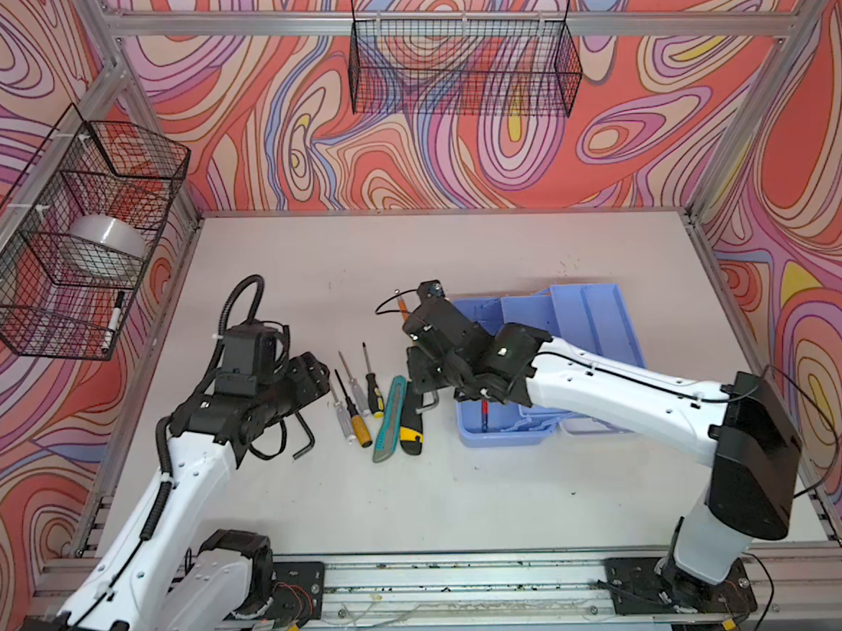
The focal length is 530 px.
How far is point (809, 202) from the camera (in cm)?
91.7
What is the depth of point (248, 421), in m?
0.572
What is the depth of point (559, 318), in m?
0.896
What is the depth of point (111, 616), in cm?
40.1
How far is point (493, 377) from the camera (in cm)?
56.6
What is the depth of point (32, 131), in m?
0.760
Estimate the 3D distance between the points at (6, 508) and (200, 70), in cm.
76.8
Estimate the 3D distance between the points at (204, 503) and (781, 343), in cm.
101.0
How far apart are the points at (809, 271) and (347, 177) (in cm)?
91.6
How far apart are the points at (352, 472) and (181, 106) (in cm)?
77.8
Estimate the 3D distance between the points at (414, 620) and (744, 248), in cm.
94.5
